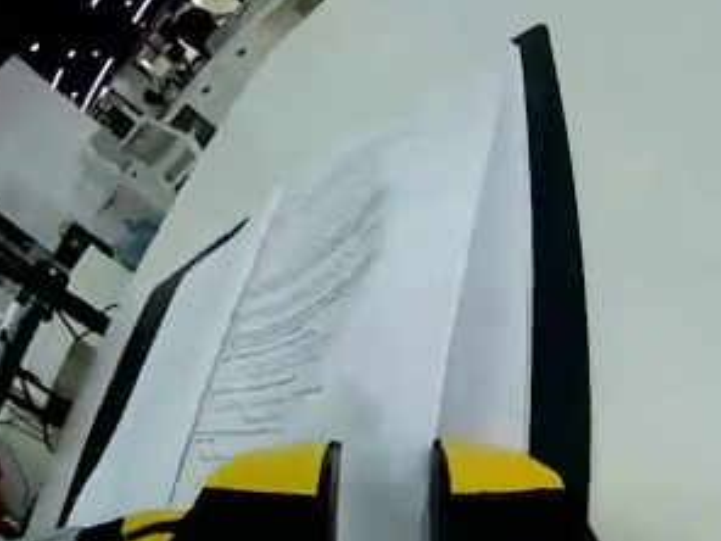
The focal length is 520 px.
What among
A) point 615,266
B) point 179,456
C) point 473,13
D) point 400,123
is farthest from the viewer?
point 473,13

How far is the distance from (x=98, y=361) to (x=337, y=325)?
541 millimetres

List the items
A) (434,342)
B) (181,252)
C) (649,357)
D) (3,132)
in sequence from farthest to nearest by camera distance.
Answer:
(3,132) → (181,252) → (434,342) → (649,357)

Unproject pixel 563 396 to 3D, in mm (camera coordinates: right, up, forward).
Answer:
(51, -33, 122)

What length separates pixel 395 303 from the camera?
0.185 metres

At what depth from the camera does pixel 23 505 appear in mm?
1341

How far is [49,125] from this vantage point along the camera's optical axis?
13.196 feet

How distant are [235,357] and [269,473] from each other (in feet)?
0.585

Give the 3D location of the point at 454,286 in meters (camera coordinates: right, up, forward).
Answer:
(0.031, -0.005, 0.167)

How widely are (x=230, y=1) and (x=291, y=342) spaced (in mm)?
5803

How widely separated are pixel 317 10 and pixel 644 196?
93.3 cm

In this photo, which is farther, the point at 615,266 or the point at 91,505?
the point at 91,505

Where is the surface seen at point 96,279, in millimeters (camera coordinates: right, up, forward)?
(-1153, -57, 2043)

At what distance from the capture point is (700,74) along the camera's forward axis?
0.453ft

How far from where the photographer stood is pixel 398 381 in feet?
0.524

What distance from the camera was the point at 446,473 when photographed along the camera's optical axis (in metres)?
0.096

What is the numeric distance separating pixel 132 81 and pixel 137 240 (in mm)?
2054

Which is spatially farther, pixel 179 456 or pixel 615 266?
pixel 179 456

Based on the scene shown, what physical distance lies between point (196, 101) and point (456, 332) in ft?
9.860

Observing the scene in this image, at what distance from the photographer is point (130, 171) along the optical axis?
3432 mm

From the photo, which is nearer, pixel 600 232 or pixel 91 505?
pixel 600 232

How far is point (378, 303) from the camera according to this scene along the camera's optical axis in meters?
0.192

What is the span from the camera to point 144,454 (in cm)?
29.5
